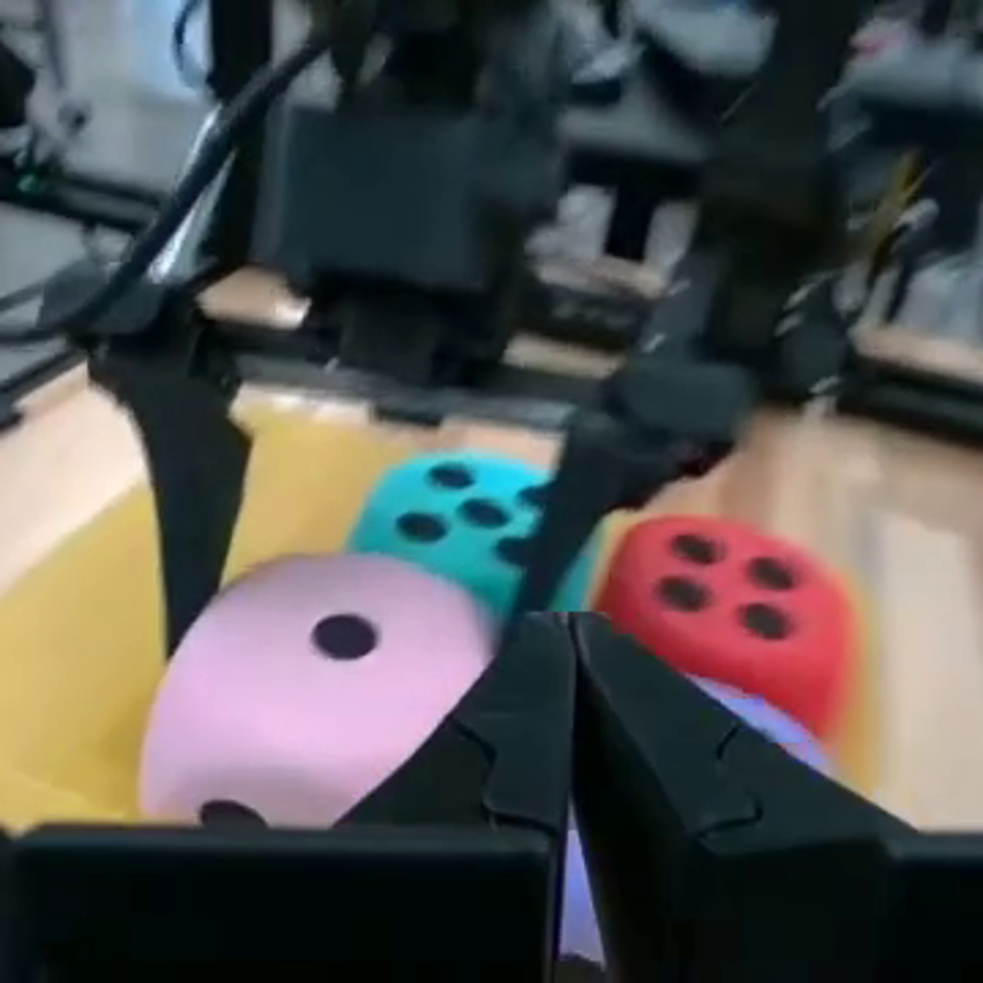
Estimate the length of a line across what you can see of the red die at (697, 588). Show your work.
True size ≈ 8.1 cm
Endpoints: (613, 547), (853, 665)
Size in the image = √((853 − 613)² + (665 − 547)²) = 267 px
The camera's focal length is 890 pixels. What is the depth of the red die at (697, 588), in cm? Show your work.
Depth = focal length × true size / size in the image = 890 × 8.1 / 267 = 27.0 cm
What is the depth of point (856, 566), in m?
0.438
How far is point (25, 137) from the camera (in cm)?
68.5
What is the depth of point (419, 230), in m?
0.180
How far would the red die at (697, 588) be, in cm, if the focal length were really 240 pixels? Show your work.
Depth = focal length × true size / size in the image = 240 × 8.1 / 267 = 7.3 cm
